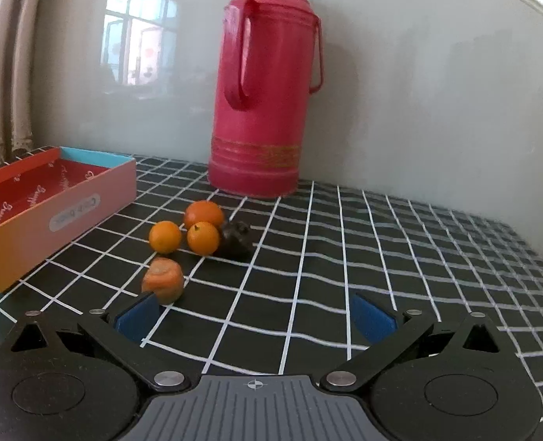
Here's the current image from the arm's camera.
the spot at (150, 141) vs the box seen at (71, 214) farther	The spot at (150, 141)
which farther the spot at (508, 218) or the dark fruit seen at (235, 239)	The spot at (508, 218)
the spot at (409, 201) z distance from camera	52.0 cm
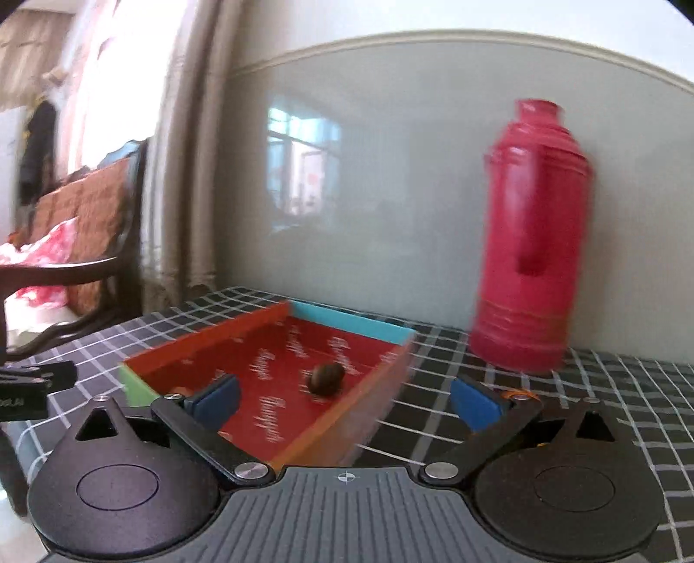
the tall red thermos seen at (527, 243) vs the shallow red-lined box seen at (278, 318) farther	The shallow red-lined box
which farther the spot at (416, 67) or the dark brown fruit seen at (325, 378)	The spot at (416, 67)
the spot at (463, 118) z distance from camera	46.9 cm
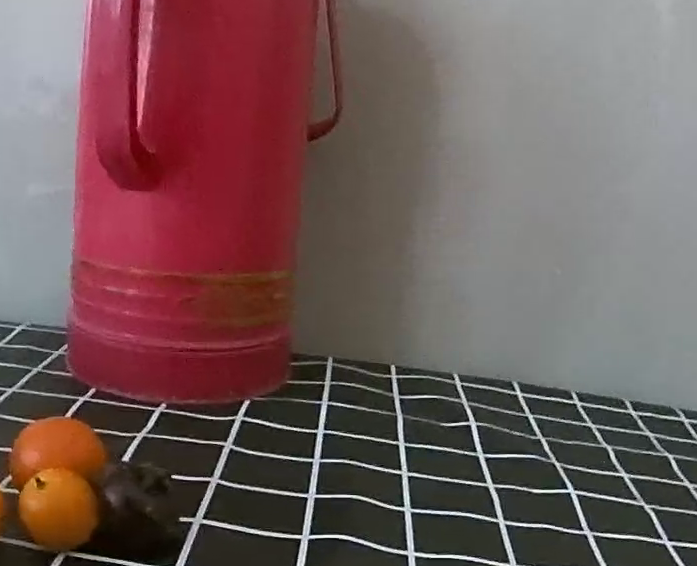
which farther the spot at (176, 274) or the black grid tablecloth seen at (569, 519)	The spot at (176, 274)
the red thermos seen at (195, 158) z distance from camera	40.7 cm
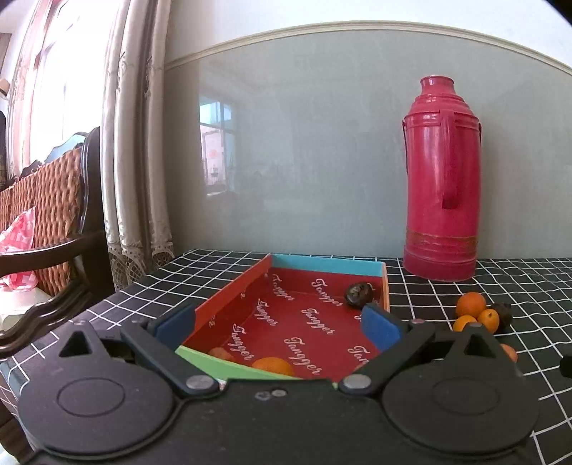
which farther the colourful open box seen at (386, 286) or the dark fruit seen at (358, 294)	The dark fruit
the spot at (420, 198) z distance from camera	40.4 cm
